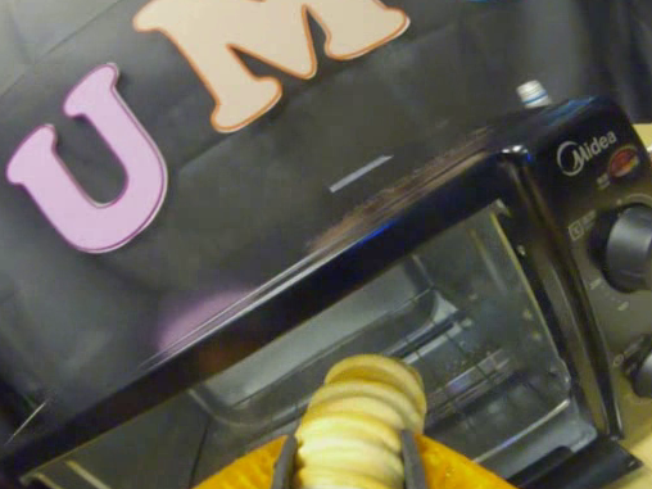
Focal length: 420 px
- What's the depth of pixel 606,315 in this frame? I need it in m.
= 0.135
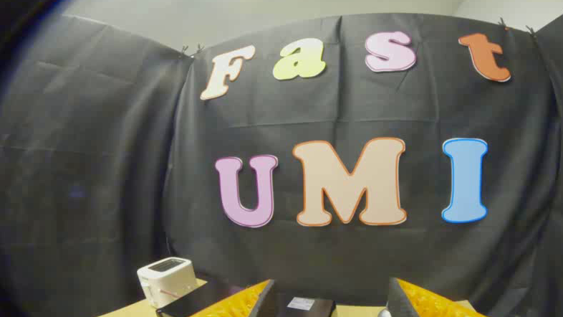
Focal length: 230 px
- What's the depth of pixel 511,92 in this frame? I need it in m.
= 0.476
